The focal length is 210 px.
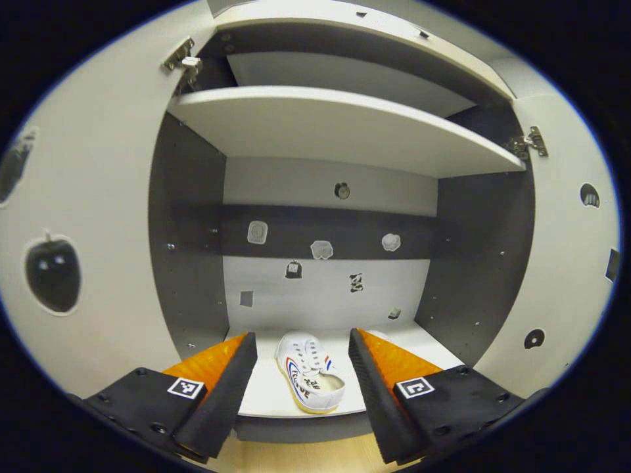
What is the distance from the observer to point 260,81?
309 millimetres

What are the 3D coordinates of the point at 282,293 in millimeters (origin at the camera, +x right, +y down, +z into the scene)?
(-70, 142, 442)

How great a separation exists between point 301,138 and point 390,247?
1.074ft

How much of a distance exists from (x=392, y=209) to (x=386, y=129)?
248mm

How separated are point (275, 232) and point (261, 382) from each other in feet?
1.090

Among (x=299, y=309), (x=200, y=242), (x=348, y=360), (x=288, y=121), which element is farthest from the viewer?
(x=299, y=309)

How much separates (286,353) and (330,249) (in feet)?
0.841

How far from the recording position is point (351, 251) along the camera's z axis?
0.447 meters

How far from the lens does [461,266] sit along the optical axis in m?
0.391

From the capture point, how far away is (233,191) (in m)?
0.379

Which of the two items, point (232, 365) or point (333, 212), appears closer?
point (232, 365)

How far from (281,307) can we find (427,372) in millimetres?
406

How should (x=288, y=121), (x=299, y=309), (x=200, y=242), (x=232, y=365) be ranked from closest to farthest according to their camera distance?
(x=232, y=365) → (x=288, y=121) → (x=200, y=242) → (x=299, y=309)

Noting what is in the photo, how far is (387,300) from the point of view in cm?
49.6

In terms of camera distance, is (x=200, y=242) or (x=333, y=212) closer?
(x=200, y=242)

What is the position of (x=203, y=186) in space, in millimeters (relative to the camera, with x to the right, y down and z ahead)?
(-172, -88, 284)

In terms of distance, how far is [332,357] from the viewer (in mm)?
375

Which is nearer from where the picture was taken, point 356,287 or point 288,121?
point 288,121

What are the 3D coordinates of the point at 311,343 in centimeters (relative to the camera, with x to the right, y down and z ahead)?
(-0.4, 25.0, 38.2)

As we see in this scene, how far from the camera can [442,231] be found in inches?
18.14

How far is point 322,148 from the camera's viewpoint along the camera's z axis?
0.319 m

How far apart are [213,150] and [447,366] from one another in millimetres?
660

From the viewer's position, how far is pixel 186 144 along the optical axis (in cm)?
20.9
